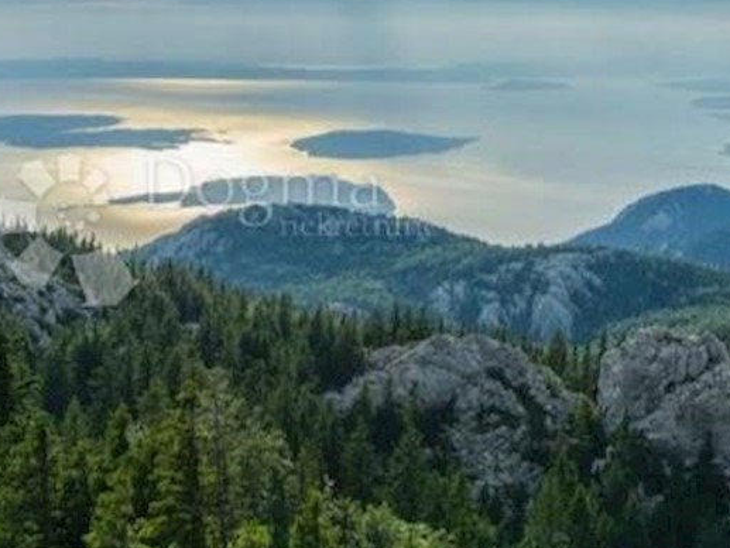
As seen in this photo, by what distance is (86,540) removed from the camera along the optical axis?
4892 cm

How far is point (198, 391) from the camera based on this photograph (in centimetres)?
5265

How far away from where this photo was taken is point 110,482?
175 ft

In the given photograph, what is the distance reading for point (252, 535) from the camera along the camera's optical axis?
5186 cm

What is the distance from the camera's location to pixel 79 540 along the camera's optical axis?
2215 inches

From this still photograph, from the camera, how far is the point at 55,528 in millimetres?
55690

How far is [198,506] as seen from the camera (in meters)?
51.8

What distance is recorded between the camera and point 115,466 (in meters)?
61.3

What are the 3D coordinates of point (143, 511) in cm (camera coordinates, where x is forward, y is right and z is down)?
(5974, -1118, 1198)

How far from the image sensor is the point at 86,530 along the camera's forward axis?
56523 mm
